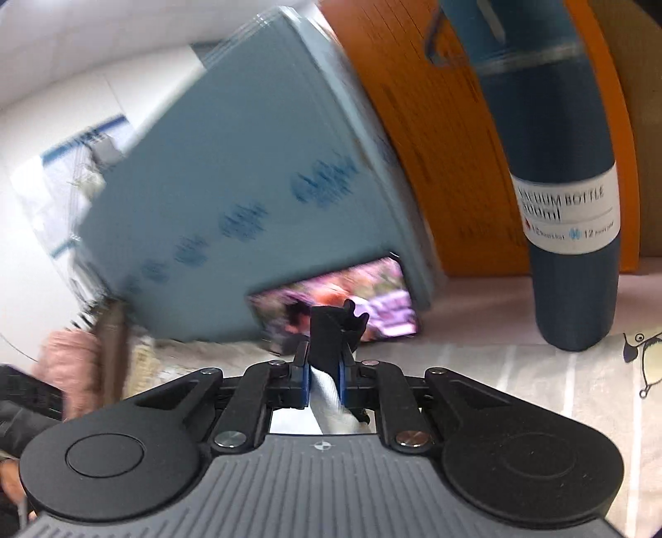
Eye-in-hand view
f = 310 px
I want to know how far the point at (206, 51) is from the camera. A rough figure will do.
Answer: 2760 mm
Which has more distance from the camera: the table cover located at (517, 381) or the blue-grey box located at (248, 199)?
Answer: The blue-grey box
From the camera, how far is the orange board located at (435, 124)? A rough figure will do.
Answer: 209 mm
